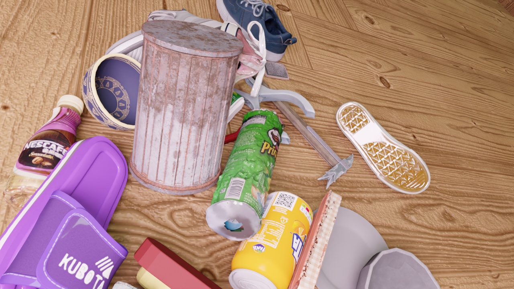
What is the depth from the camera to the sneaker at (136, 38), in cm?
66.9
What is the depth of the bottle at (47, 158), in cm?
46.8
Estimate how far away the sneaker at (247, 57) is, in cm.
64.4
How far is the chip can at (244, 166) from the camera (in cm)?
53.6
